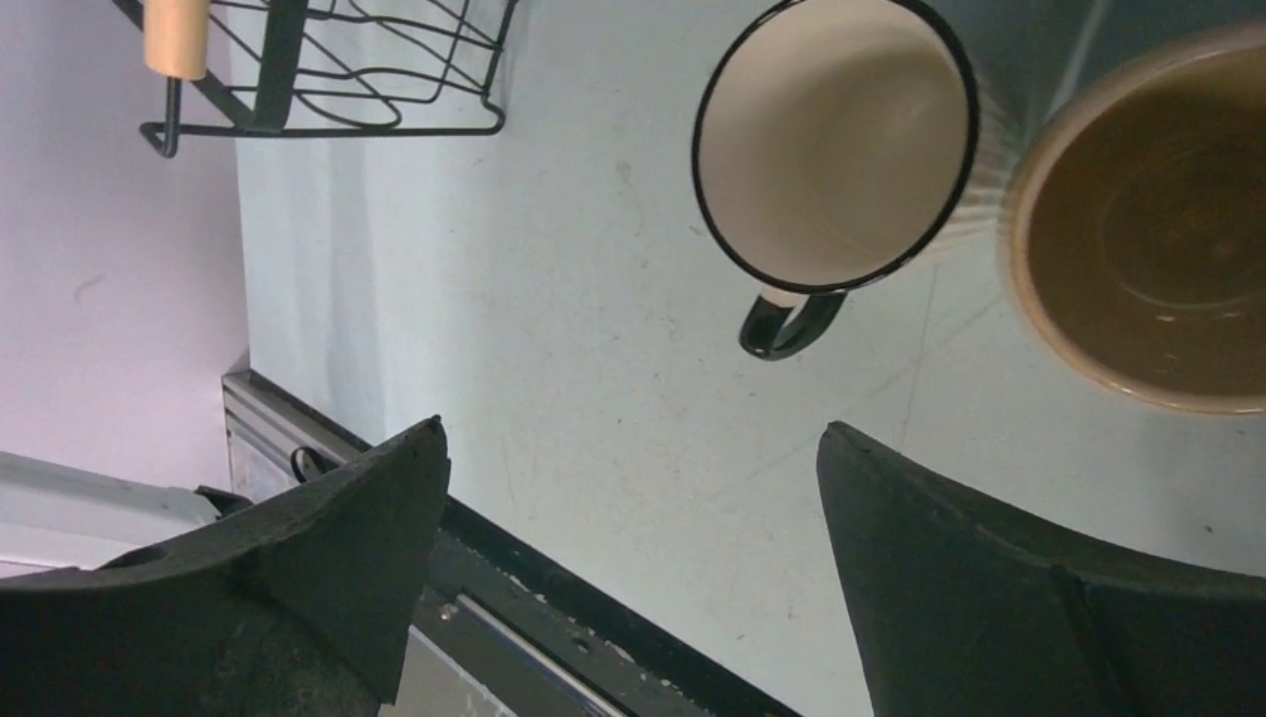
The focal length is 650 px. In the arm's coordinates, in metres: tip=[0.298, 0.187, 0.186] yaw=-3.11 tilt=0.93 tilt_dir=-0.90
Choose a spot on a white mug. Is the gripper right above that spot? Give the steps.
White mug: at (836, 142)
Spot straight below the gripper: (882, 335)
Error right in the image ~ -0.021 m
Error up in the image ~ 0.082 m
Image right, in the arm's axes = (cos(yaw), sin(yaw)) = (cos(-3.11), sin(-3.11)) = (-1.000, -0.032)
Image up, in the arm's axes = (-sin(yaw), cos(yaw)) = (0.032, -1.000)
Move = error right * image right + error up * image up = -0.021 * (-1.000, -0.032) + 0.082 * (0.032, -1.000) = (0.024, -0.081) m
New position = tip + move = (0.298, 0.187) + (0.024, -0.081) = (0.322, 0.106) m
Length of the move = sqrt(0.024**2 + (-0.081)**2) = 0.084 m
Lined up (within 0.02 m)? 0.084 >= 0.02, so no
